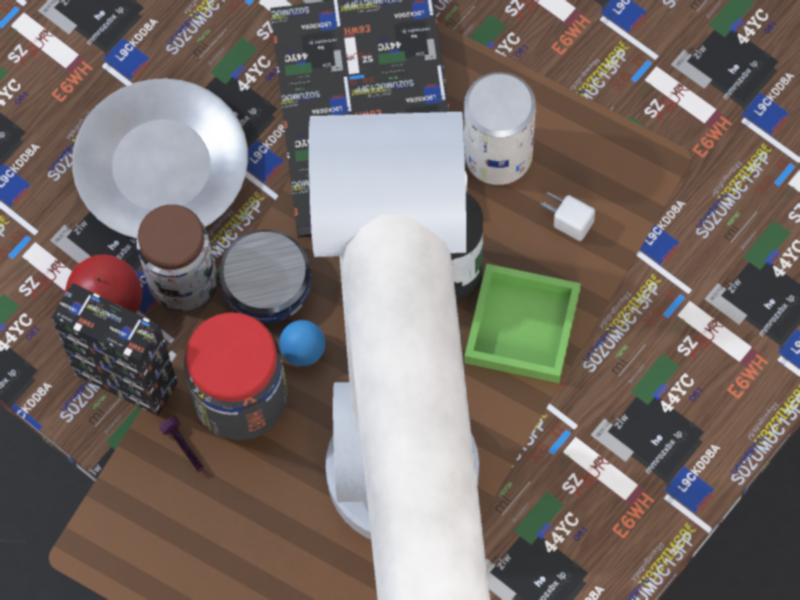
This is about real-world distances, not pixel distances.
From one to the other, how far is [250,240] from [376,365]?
1.858ft

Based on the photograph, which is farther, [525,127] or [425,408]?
[525,127]

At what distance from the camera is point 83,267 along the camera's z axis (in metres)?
2.485

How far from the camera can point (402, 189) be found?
1.984m

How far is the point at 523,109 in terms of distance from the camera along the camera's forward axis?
2464mm

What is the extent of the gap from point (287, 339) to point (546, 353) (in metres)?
0.244

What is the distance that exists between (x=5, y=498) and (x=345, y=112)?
2.834 feet

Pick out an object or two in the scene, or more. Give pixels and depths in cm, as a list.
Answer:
- plate (159, 154): 258.5 cm
- tray (522, 323): 251.7 cm

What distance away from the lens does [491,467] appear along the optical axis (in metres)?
2.472

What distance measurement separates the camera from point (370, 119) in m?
2.017

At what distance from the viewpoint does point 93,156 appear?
2.577m

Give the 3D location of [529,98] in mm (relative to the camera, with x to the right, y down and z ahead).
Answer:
(120, -187, 2468)

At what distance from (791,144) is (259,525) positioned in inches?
24.97

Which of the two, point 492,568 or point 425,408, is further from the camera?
point 492,568

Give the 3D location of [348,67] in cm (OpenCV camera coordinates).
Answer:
(-5.0, -22.6, 258.8)

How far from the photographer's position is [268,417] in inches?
96.49

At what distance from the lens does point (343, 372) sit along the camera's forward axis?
8.225 ft
